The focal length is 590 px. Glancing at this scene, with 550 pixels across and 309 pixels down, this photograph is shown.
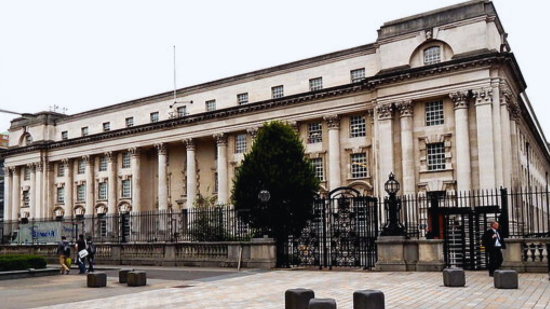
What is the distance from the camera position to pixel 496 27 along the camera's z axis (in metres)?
45.4

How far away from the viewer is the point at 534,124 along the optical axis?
62978 millimetres

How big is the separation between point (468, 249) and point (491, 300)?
12.2 meters

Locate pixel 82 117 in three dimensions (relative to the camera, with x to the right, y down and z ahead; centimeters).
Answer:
(-2443, -475, 7338)

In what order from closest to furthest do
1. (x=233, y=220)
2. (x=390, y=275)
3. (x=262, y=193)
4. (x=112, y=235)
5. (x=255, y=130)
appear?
(x=390, y=275)
(x=262, y=193)
(x=233, y=220)
(x=112, y=235)
(x=255, y=130)

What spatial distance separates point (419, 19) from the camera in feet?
152

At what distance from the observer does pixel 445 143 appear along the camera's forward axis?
4450 cm

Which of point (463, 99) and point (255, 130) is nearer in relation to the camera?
point (463, 99)

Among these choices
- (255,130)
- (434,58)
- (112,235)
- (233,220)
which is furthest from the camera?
(255,130)

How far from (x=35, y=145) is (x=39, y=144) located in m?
0.98

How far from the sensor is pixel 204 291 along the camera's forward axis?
1690 cm

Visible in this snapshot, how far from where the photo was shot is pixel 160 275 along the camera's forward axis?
929 inches

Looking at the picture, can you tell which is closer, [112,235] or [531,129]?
[112,235]

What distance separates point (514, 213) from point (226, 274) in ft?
85.3

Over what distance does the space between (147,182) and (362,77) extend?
29.3 metres

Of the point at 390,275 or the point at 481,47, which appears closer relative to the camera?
the point at 390,275

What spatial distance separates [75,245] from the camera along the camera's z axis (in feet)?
109

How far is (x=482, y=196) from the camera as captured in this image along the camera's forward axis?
78.2 ft

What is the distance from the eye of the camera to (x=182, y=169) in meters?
64.3

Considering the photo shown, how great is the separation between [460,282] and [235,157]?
42404 millimetres

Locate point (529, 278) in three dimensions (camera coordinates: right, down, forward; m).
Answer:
(8.04, 3.93, 18.79)

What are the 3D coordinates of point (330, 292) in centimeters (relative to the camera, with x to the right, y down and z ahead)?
(147, 371, 1568)

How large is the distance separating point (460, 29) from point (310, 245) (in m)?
25.3
